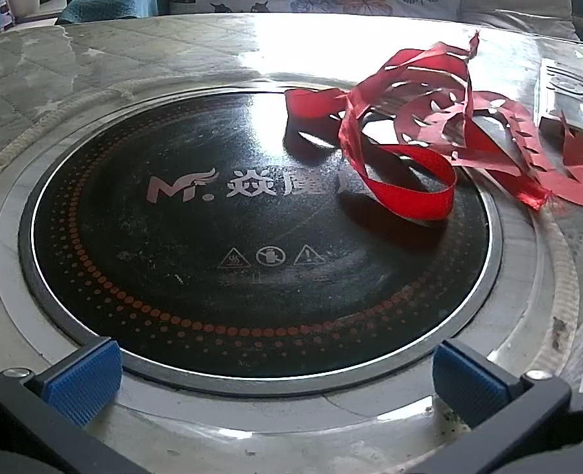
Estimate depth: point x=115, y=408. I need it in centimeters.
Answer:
13.8
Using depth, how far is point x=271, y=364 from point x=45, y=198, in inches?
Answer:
5.7
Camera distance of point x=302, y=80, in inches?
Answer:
13.4
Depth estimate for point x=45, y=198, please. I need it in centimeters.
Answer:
21.9
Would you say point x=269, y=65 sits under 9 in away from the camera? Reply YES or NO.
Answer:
NO
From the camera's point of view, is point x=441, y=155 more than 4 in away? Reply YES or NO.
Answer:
YES
